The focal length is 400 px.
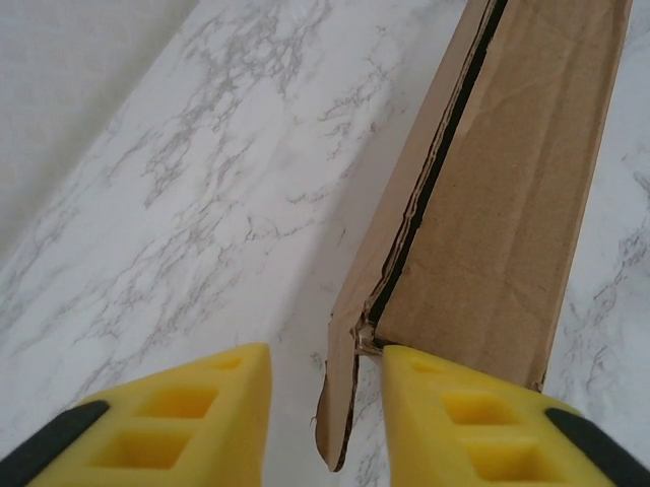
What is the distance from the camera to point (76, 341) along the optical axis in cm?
38.1

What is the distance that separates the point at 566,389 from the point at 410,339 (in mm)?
173

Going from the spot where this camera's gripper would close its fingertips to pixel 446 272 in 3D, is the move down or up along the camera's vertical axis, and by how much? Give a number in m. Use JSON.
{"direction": "up", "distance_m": 0.020}

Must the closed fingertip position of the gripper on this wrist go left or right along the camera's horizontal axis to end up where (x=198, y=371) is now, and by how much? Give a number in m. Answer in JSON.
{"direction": "left", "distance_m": 0.025}

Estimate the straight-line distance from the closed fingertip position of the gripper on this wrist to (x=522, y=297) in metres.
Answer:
0.062

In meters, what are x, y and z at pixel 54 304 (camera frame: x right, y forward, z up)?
(-0.285, 0.416, -0.067)

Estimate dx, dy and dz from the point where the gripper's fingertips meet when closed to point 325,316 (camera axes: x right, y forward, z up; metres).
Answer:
(0.000, 0.213, -0.028)

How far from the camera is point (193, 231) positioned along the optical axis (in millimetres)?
399

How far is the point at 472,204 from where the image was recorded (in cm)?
13.7

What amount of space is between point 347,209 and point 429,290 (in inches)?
8.91

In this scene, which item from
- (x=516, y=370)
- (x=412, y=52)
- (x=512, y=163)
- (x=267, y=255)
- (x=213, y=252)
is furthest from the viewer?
(x=412, y=52)

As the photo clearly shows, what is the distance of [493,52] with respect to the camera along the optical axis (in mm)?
167

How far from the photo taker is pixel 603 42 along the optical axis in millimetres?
150

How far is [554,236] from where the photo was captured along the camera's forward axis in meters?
0.121

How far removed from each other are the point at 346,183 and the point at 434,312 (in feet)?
0.826

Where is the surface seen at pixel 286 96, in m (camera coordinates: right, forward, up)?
(-0.042, 0.451, 0.165)

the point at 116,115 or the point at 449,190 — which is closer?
the point at 449,190

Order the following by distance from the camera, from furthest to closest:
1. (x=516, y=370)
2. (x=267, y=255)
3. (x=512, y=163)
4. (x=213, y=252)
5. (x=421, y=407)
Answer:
(x=213, y=252) → (x=267, y=255) → (x=512, y=163) → (x=516, y=370) → (x=421, y=407)

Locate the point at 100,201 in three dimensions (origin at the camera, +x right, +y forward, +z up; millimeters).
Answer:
(-269, 475, 49)

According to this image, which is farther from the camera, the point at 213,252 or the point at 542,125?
the point at 213,252

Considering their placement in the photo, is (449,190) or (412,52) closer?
(449,190)

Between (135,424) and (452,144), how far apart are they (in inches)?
5.41

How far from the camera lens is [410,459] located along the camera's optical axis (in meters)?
0.067

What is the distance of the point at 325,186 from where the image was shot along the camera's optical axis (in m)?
0.370

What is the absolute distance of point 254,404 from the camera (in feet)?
0.253

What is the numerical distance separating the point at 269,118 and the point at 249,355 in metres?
0.397

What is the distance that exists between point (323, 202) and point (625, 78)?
26.7cm
